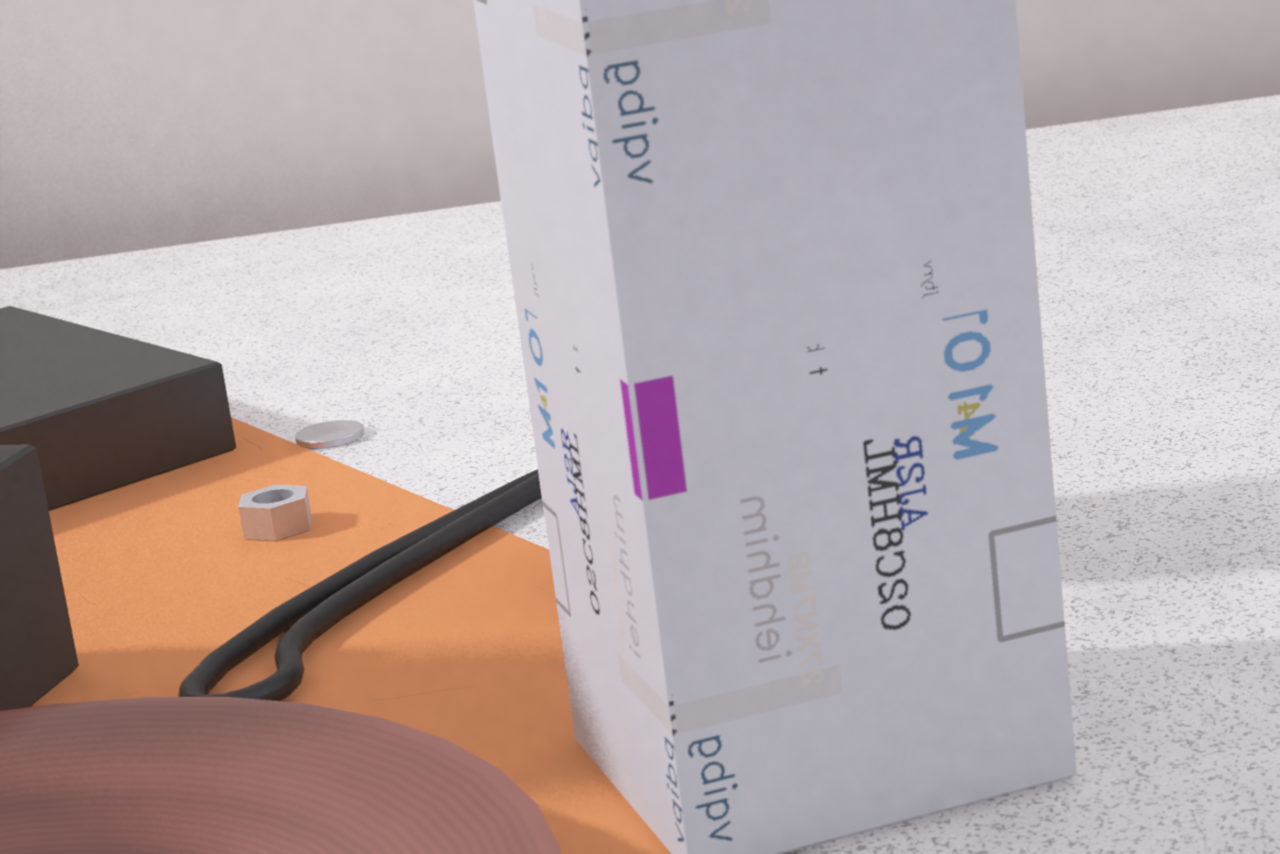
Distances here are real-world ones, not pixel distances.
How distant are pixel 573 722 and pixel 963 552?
9.5 cm

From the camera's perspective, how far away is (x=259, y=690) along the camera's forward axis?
548mm

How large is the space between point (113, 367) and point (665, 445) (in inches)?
12.88

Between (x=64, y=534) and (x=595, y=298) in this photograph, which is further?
(x=64, y=534)

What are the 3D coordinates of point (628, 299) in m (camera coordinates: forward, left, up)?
(0.427, 0.002, 0.020)

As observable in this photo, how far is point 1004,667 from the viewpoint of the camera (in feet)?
1.527

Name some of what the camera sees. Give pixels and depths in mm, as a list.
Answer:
- coin (329, 434): 725 mm

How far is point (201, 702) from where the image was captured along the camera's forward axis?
0.510 m

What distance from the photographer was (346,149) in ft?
3.345

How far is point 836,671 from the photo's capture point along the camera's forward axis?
0.455 m

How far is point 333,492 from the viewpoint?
683 millimetres

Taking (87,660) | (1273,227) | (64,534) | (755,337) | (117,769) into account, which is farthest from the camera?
(1273,227)

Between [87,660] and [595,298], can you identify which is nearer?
[595,298]

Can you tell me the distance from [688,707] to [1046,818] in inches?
2.61

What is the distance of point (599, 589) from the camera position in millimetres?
475

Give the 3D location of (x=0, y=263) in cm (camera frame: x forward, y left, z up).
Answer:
(102.1, 24.0, 6.1)

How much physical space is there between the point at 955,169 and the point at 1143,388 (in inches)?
10.23

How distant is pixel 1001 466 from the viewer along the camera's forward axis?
1.494 ft
